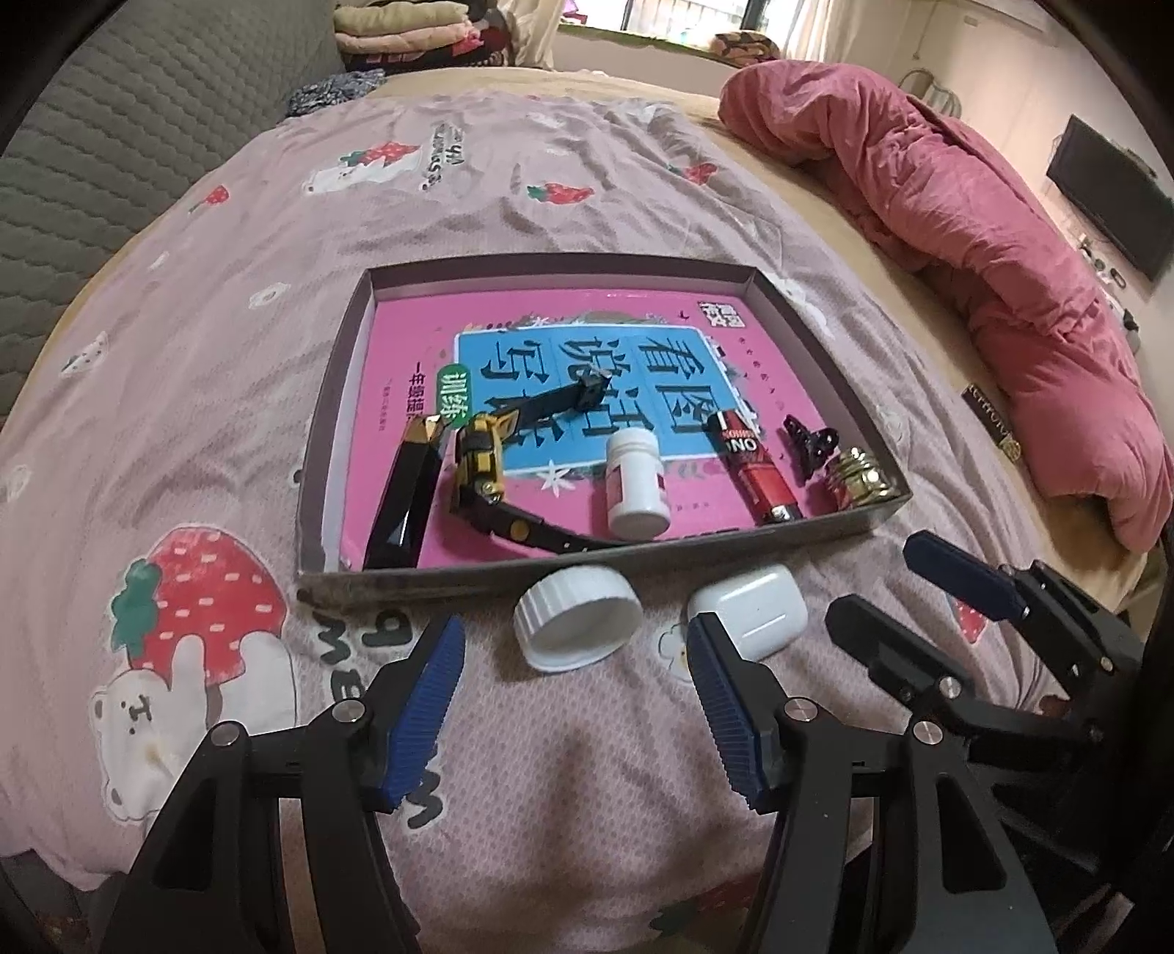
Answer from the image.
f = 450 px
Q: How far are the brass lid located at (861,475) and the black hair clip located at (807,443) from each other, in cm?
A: approx. 4.1 cm
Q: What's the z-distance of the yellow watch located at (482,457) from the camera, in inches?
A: approx. 6.7 in
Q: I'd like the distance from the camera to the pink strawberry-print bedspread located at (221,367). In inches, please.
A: approx. 8.9 in
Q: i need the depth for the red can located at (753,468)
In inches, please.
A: approx. 8.8 in
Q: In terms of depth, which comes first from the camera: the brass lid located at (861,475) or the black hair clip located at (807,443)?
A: the brass lid
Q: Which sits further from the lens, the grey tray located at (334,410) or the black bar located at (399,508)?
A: the grey tray
